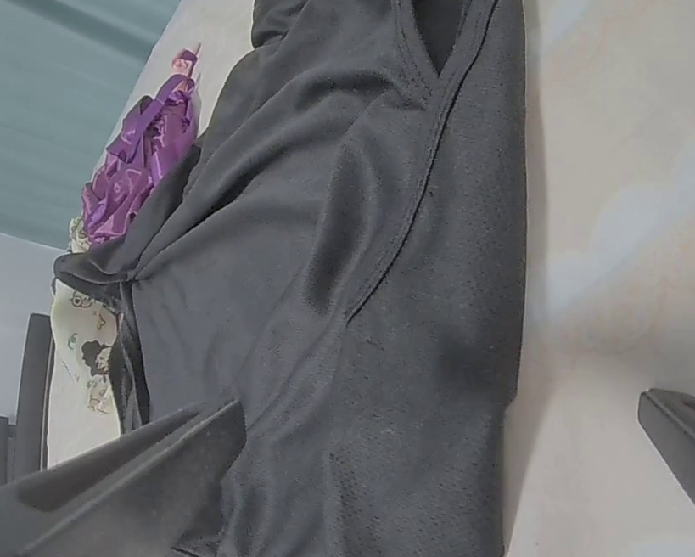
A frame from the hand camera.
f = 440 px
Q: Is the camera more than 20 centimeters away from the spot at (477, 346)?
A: no
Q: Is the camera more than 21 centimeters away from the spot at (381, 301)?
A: no
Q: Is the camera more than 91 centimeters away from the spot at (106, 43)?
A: yes
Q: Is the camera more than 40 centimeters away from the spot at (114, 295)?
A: yes
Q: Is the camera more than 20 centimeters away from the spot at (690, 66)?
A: no
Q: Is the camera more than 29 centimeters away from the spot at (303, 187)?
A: no
